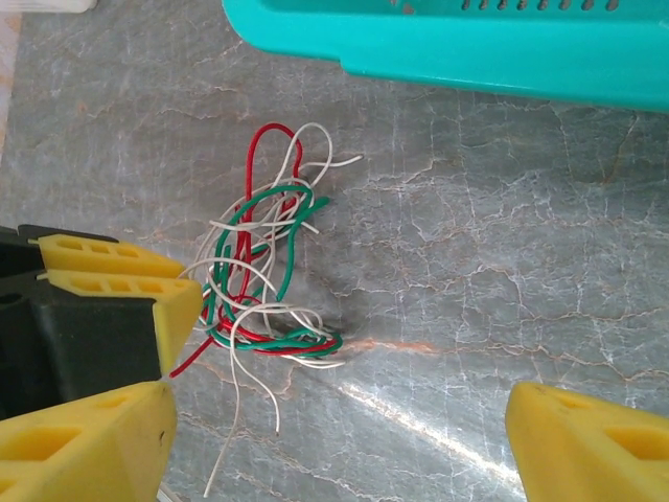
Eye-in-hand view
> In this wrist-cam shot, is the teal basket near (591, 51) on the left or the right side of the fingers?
right
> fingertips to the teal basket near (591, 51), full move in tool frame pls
5.2 centimeters right, 7.2 centimeters up and 2.5 centimeters forward
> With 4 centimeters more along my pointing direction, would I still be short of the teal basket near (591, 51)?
no
